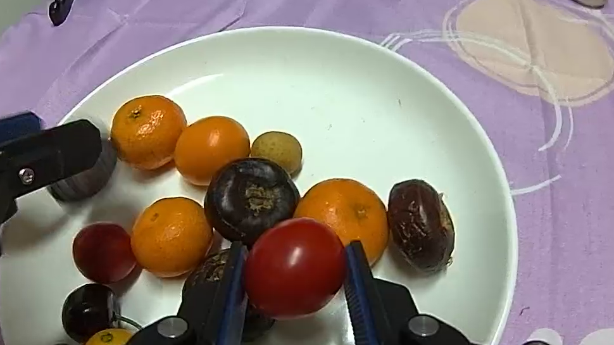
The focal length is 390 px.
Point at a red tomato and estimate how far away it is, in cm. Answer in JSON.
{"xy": [295, 268], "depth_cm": 10.4}
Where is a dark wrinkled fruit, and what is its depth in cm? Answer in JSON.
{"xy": [422, 232], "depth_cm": 14.3}
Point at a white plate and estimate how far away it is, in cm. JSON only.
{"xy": [369, 117], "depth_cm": 22.1}
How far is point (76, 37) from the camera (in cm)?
36.4
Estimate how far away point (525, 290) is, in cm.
15.7
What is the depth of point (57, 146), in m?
0.114
